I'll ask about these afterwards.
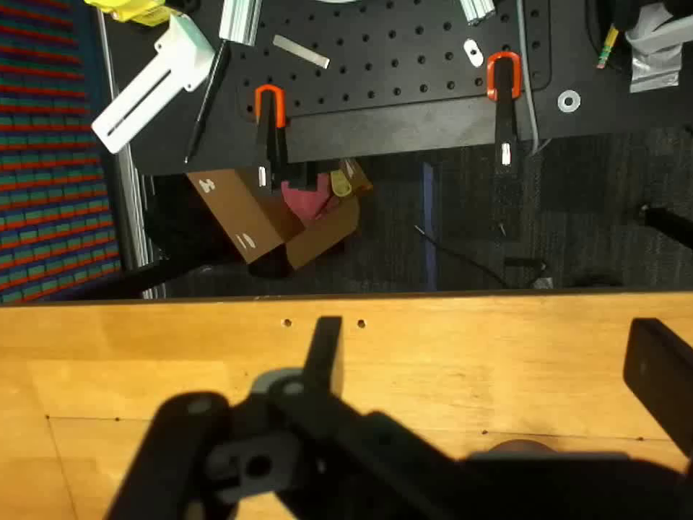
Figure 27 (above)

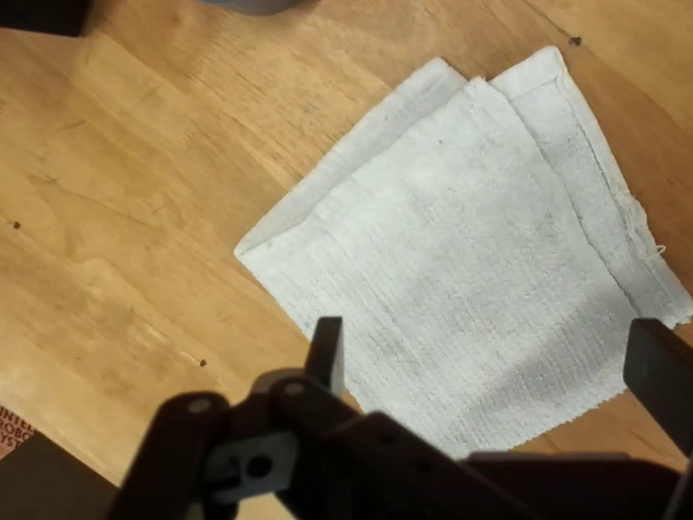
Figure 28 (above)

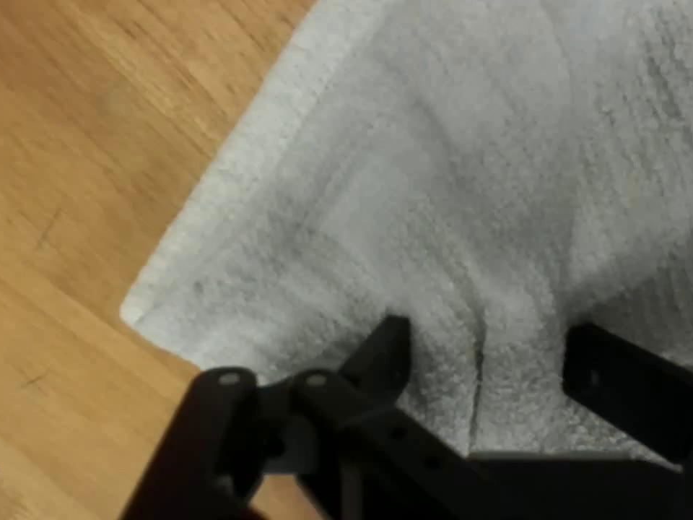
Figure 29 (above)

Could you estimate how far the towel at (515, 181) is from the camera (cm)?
It's about 13.2 cm away.

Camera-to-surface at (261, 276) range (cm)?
Estimated at 15.5 cm.

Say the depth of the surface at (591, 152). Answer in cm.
Around 13.0 cm.

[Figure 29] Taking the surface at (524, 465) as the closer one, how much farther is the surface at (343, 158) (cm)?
Depth difference is 5.1 cm.

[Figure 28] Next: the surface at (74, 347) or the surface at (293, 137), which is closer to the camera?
It looks like the surface at (293, 137) is nearer.

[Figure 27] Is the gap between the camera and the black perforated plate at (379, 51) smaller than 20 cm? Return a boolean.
False

